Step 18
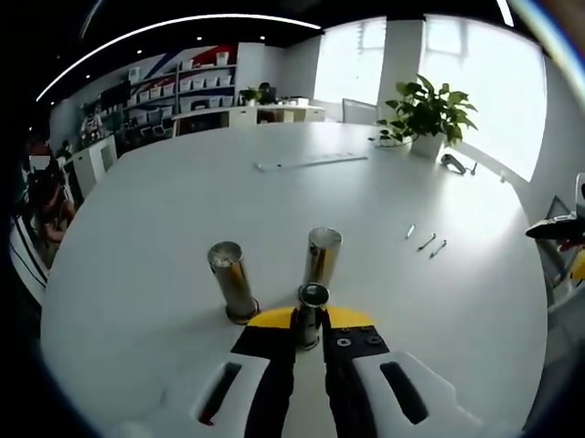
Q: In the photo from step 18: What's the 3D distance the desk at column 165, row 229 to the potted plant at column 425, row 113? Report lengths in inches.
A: 33.8 in
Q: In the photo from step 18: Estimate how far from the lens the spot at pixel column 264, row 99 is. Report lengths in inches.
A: 113.8 in
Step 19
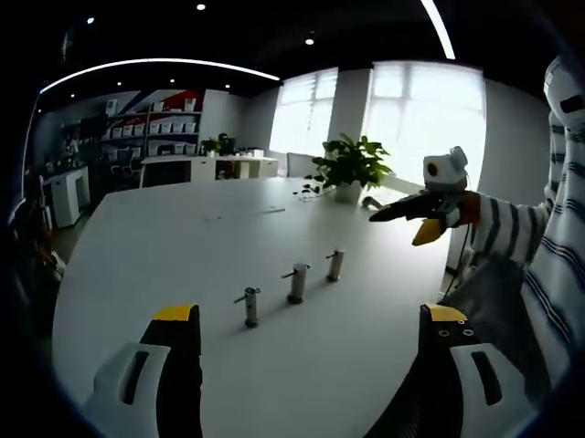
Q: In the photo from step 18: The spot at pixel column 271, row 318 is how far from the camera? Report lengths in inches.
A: 3.6 in
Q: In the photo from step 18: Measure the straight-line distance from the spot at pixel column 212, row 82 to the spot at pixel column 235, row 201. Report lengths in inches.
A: 196.7 in
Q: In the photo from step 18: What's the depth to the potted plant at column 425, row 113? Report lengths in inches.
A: 22.1 in
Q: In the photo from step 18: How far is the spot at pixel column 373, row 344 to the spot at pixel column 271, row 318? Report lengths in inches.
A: 2.1 in
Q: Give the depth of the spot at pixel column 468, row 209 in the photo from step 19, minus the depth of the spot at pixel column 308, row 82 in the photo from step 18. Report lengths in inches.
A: -129.5 in
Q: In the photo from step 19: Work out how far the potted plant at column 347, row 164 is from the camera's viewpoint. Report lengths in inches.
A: 35.9 in
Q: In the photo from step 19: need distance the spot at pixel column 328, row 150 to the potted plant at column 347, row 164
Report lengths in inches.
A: 5.2 in
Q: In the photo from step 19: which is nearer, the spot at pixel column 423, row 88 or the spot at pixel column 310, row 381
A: The spot at pixel column 310, row 381
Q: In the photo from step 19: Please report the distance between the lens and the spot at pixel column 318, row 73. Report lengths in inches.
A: 116.0 in
